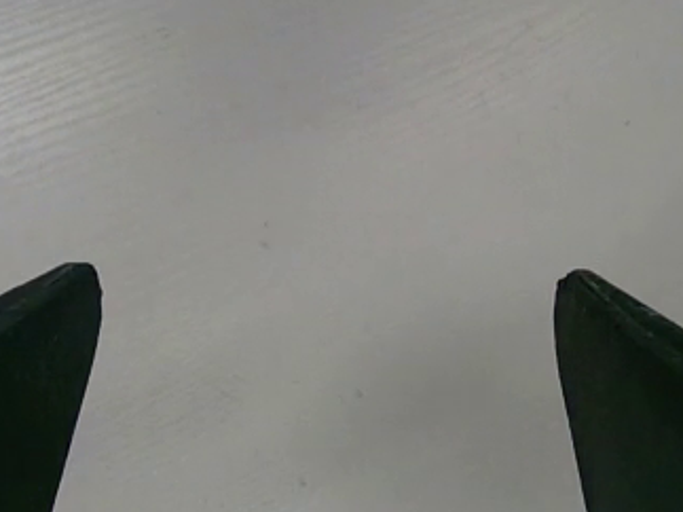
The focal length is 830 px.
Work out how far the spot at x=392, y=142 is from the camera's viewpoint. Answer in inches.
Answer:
13 in
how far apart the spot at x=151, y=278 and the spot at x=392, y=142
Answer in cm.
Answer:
10 cm
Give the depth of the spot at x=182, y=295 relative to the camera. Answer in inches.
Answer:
12 in
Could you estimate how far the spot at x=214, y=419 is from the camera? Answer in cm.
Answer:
31 cm
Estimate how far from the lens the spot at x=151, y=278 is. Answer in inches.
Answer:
12 in
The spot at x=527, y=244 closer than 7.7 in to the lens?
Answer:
Nope
